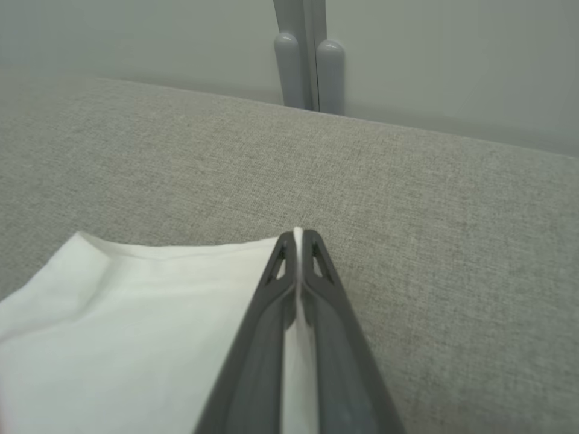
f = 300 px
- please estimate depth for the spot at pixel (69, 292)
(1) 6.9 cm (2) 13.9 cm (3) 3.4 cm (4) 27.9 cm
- (2) 13.9 cm
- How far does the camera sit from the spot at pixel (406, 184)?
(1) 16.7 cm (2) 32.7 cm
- (1) 16.7 cm
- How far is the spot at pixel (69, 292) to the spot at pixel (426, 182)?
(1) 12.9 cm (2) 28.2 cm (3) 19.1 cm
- (3) 19.1 cm
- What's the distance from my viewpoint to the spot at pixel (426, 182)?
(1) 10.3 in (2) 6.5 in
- (2) 6.5 in
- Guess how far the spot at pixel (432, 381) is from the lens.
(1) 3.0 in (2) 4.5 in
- (2) 4.5 in
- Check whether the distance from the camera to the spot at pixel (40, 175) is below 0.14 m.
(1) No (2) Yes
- (1) No
